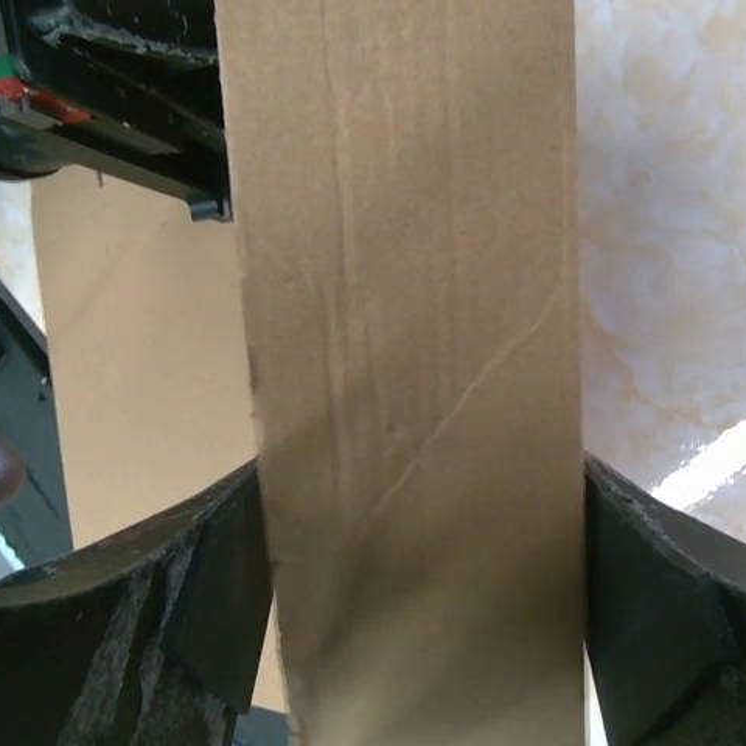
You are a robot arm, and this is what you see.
**Question:** if the hand moves 0.046 m straight ahead, does it still fall short of the cardboard at [401, 131]
Return a boolean.
**Answer:** false

**Question:** Which way, and how far, should the hand shift sideways to be centered on the cardboard at [401, 131] in meters?
**Answer:** 0.003 m left

